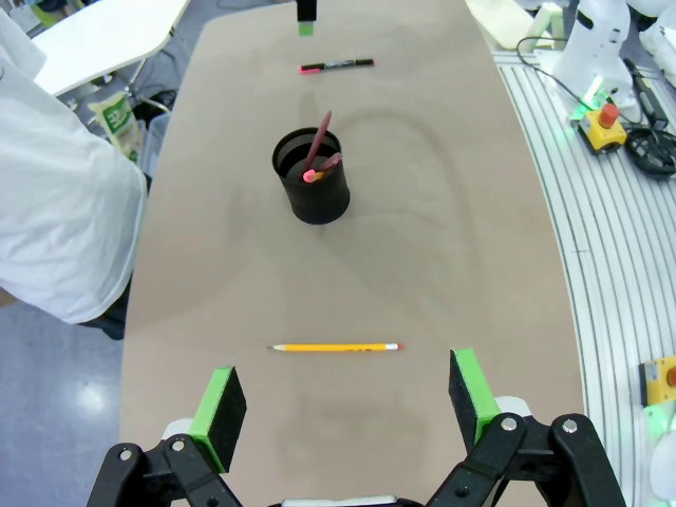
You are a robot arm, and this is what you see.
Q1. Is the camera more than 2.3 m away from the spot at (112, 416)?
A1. no

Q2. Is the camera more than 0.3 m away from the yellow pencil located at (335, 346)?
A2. yes

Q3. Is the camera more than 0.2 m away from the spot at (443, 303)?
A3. yes

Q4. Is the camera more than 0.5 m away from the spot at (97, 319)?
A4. yes

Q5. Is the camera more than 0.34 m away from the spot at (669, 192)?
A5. yes

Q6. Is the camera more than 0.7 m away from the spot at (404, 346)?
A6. no

